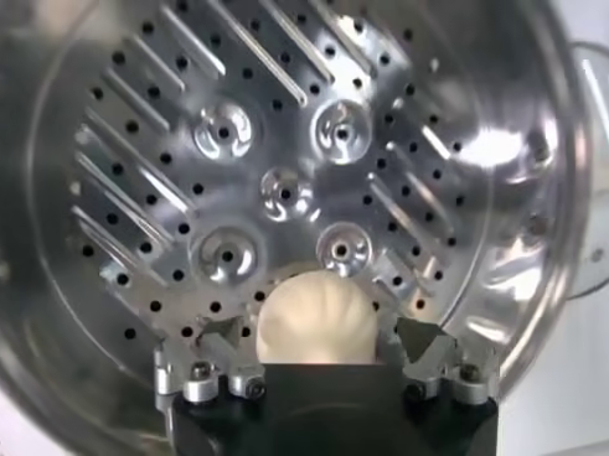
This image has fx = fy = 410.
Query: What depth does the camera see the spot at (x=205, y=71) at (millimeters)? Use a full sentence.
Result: From the lens, the spot at (x=205, y=71) is about 228 mm away.
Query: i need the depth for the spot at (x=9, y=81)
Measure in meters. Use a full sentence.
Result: From the lens, the spot at (x=9, y=81) is about 0.180 m away.
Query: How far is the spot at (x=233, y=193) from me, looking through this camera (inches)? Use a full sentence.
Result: The distance from the camera to the spot at (x=233, y=193) is 9.4 in.
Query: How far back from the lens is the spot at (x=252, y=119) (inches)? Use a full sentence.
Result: Along the camera's viewing axis, the spot at (x=252, y=119) is 9.3 in out.
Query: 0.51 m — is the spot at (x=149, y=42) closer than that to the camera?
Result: Yes.
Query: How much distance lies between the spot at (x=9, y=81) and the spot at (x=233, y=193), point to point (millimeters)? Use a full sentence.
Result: The spot at (x=9, y=81) and the spot at (x=233, y=193) sit about 118 mm from each other.
